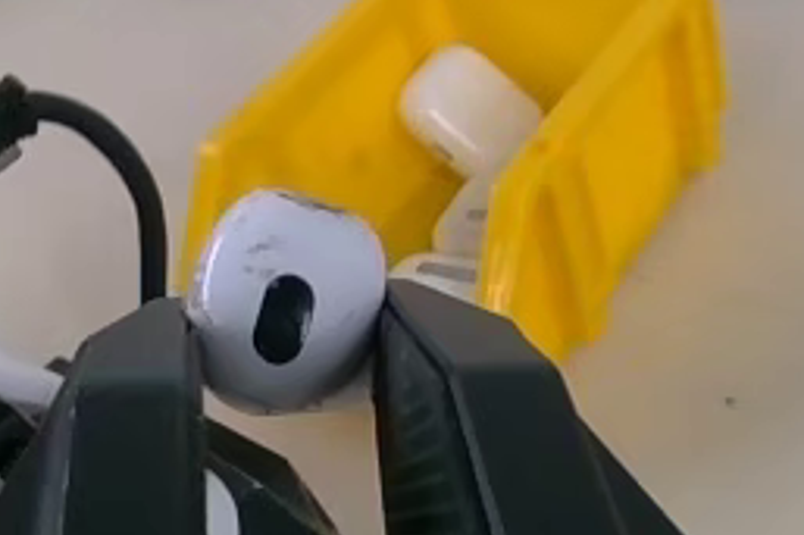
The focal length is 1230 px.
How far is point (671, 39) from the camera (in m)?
0.37
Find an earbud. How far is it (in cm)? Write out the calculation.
Pixel: (289, 273)
Edge pixels: (257, 412), (310, 202)
Size in the image = √((310 - 257)² + (412 - 202)²) = 217 px
Actual size ≈ 1.8 cm
Depth = focal length · actual size / size in the image = 1230 · 1.8 / 217 = 10.2 cm
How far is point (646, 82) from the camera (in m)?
0.36
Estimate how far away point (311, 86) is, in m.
0.41
